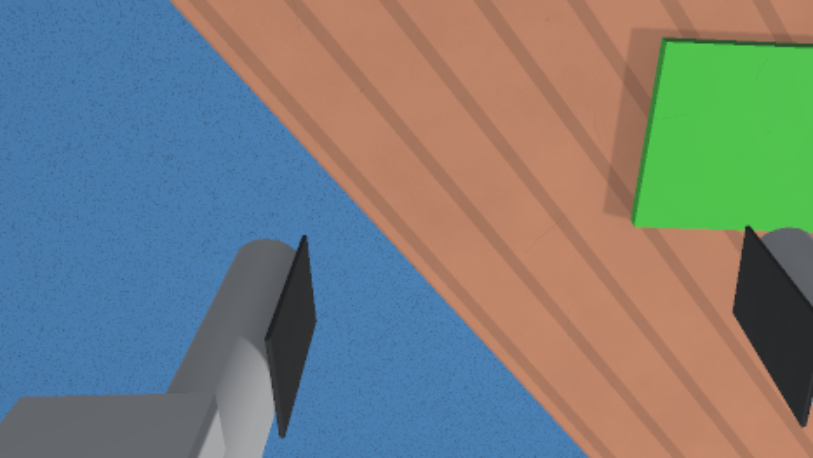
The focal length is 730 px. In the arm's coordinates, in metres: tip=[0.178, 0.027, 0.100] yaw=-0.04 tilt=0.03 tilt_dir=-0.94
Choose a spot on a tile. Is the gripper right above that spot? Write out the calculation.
Tile: pixel (747, 133)
Where the gripper would land: (474, 23)
Offset right in the picture ≈ 0.119 m
Offset up in the picture ≈ -0.050 m
Picture right, in the arm's axes = (cos(yaw), sin(yaw)) = (cos(-0.04), sin(-0.04)) = (0.999, -0.040)
Picture up, in the arm's axes = (-sin(yaw), cos(yaw)) = (0.040, 0.999)
Move = offset right × picture right + offset up × picture up = 0.119 × (0.999, -0.040) + (-0.050) × (0.040, 0.999) = (0.117, -0.055) m
New position = tip + move = (0.178, 0.027) + (0.117, -0.055) = (0.295, -0.028) m
Distance to move = √(0.117² + (-0.055)²) = 0.129 m
Lined up (within 0.02 m)? 0.129 ≥ 0.02, so no
